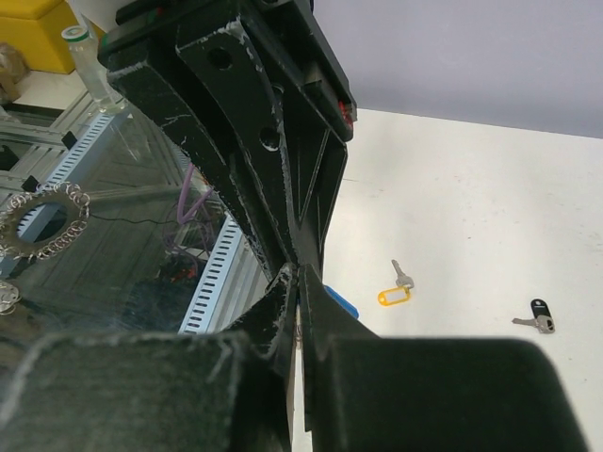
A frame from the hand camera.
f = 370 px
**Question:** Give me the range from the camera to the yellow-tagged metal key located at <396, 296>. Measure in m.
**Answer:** 0.534

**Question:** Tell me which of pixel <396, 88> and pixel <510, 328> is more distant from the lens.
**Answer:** pixel <396, 88>

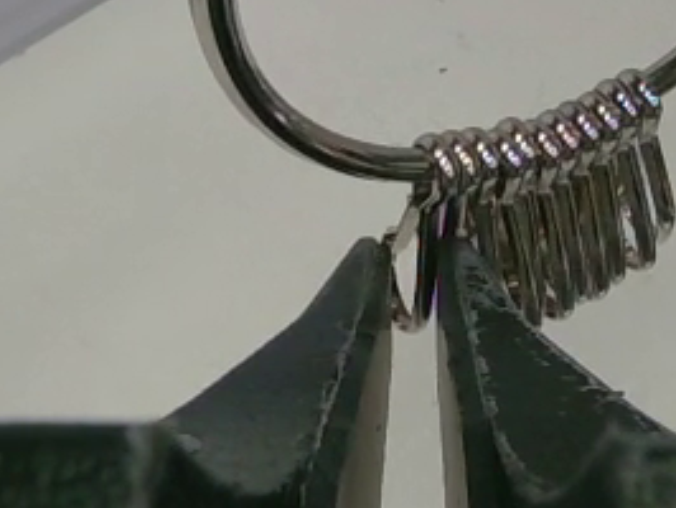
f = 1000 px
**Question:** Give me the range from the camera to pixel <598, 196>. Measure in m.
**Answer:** 0.150

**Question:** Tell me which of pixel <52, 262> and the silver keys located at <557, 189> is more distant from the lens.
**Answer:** pixel <52, 262>

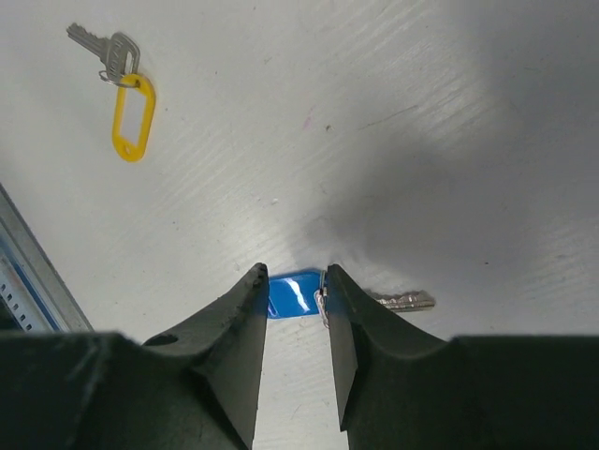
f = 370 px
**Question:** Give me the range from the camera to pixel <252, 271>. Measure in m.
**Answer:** 0.129

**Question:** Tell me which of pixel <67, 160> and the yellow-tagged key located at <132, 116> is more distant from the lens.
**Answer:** pixel <67, 160>

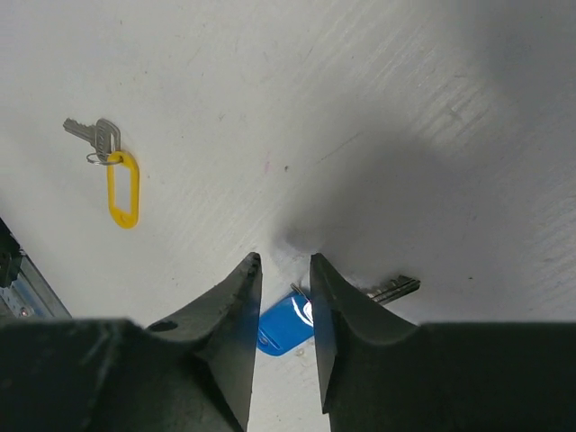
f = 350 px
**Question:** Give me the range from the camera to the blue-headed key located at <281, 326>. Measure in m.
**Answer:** 0.170

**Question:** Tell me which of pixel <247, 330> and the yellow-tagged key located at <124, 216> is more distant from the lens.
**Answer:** yellow-tagged key located at <124, 216>

